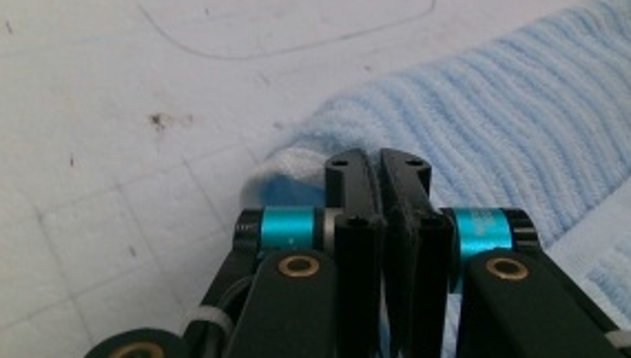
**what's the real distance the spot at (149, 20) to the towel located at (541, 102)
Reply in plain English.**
The spot at (149, 20) and the towel located at (541, 102) are 158 mm apart.

